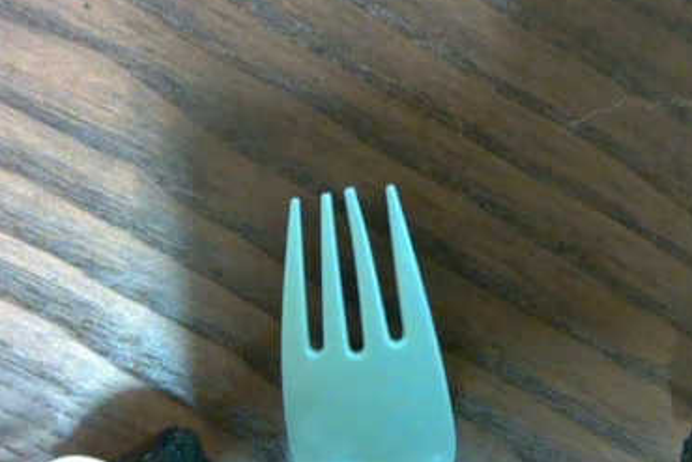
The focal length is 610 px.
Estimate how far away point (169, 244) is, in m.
0.099
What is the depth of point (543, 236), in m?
0.100
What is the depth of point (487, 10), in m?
0.094
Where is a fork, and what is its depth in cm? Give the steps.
Position in the image: (371, 434)
Edges: (284, 403), (444, 376)
Size in the image = √((444 − 284)² + (403 − 376)²) = 162 px
True size ≈ 2.5 cm
Distance from the camera = focal length × true size ÷ size in the image = 610 × 2.5 ÷ 162 = 9.4 cm
